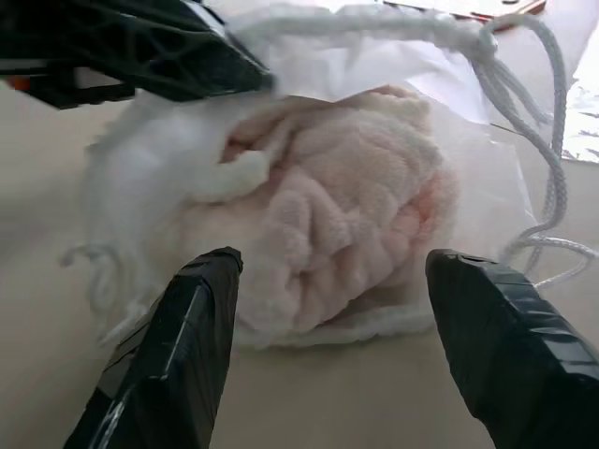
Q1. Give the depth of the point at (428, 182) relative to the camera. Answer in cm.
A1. roughly 13.1 centimeters

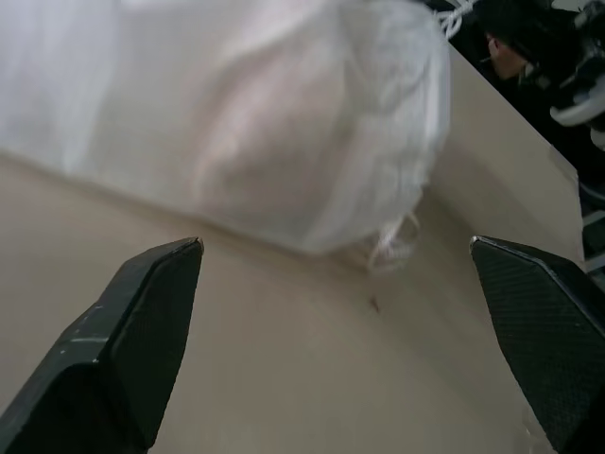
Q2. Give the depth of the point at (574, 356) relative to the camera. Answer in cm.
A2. roughly 6.4 centimeters

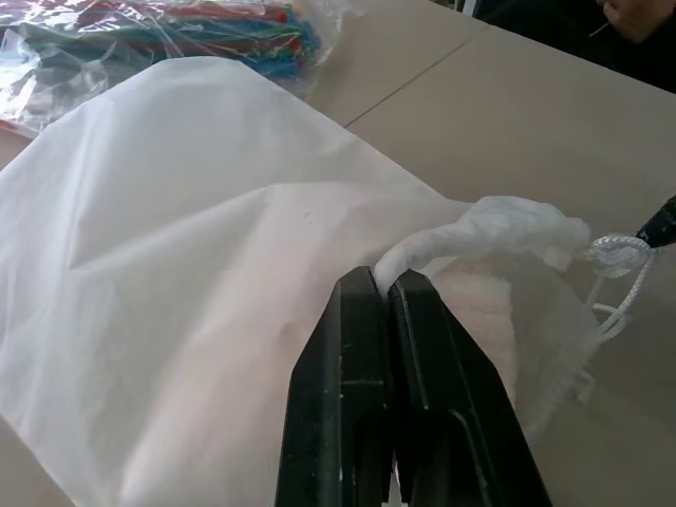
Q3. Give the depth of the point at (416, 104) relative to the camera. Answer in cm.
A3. roughly 38.6 centimeters

